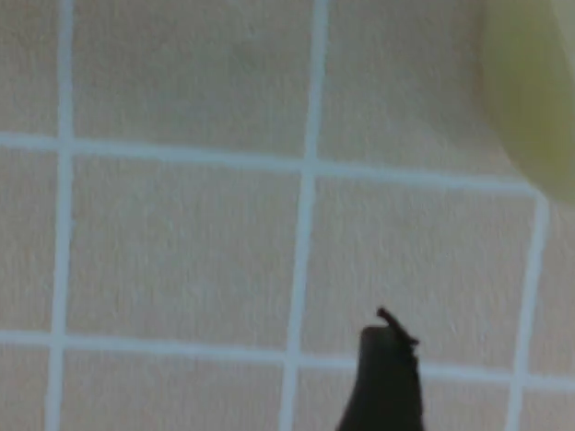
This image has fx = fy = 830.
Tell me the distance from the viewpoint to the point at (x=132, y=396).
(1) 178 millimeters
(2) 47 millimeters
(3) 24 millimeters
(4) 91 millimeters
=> 1
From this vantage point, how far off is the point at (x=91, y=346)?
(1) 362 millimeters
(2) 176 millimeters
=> 2
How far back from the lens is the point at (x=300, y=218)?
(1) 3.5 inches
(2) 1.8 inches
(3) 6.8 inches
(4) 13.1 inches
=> 3
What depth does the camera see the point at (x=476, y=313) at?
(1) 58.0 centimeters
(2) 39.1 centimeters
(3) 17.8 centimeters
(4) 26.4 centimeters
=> 3
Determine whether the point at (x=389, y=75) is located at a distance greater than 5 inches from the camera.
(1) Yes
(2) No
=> 1
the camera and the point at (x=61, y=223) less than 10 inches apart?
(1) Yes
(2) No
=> 1
